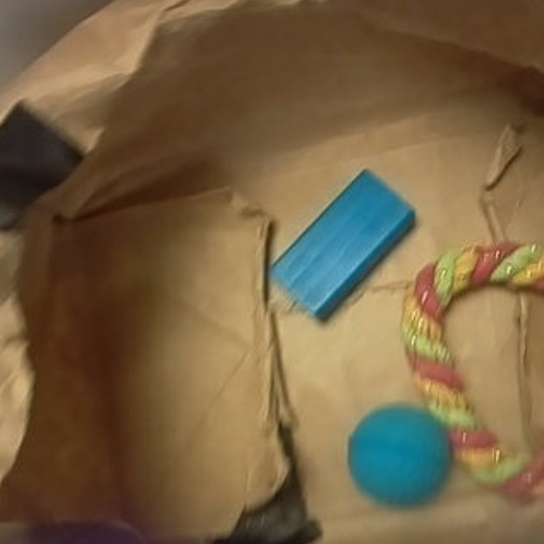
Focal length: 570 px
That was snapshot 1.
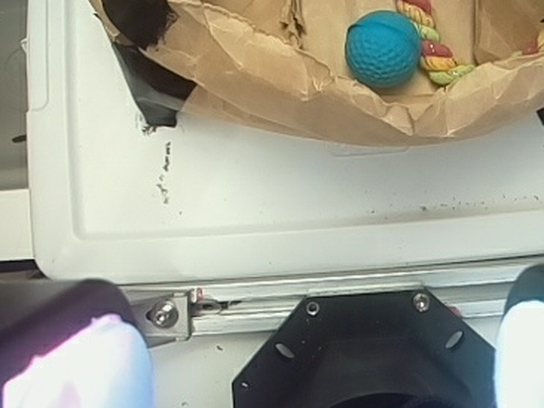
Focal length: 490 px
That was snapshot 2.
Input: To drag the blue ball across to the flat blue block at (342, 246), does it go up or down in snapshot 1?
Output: up
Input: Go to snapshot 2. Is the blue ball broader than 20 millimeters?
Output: yes
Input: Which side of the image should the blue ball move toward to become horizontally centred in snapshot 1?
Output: left
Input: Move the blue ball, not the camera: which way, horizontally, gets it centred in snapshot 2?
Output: left
